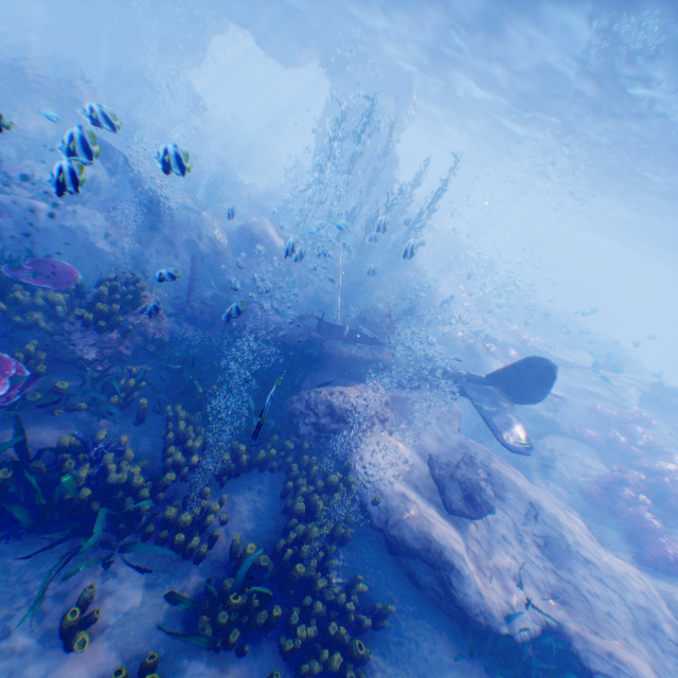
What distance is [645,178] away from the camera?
21281 mm

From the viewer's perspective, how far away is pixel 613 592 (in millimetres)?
7340

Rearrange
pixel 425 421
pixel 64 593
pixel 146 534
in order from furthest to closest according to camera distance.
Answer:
pixel 425 421 > pixel 146 534 > pixel 64 593

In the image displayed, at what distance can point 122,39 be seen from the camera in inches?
934

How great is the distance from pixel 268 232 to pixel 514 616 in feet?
46.0

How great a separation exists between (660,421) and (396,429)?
63.0 feet

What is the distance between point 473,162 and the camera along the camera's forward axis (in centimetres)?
4750

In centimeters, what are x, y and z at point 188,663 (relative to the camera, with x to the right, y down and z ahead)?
(-183, 394, 411)

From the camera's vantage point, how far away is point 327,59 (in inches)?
948

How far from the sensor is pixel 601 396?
1991 cm

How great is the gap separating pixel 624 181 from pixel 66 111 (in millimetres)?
33118

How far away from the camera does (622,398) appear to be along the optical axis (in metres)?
20.0

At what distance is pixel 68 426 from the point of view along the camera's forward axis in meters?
5.64

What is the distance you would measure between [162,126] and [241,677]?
32.0 meters

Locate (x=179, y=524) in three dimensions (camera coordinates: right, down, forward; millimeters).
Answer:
(-2320, 2706, 4934)

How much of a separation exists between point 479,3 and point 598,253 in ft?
264

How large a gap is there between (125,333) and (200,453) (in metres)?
2.82

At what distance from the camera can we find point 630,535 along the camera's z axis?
37.5 feet

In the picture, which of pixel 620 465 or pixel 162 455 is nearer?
pixel 162 455

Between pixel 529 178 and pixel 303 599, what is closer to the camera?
pixel 303 599

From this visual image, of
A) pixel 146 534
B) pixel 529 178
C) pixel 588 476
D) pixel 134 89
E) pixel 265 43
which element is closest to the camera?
pixel 146 534

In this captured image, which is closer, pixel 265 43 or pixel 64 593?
pixel 64 593

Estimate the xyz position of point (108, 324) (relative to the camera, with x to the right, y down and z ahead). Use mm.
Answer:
(-4537, -282, 6676)
